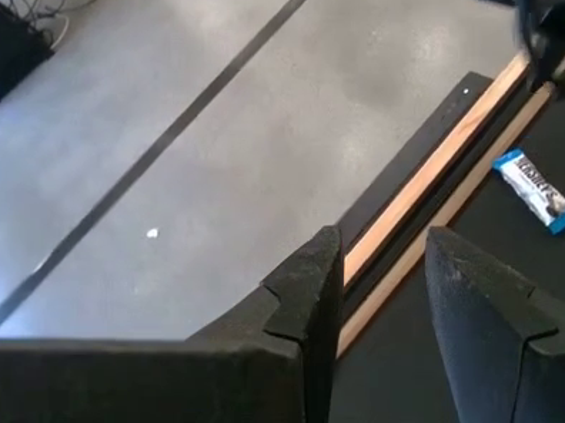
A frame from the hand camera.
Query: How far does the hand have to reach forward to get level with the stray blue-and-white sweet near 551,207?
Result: Estimated 11.4 inches.
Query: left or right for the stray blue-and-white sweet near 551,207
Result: Easy: right.
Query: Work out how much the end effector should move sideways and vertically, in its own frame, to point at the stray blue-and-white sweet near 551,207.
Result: You'd move 6.9 inches to the right and 4.7 inches down.
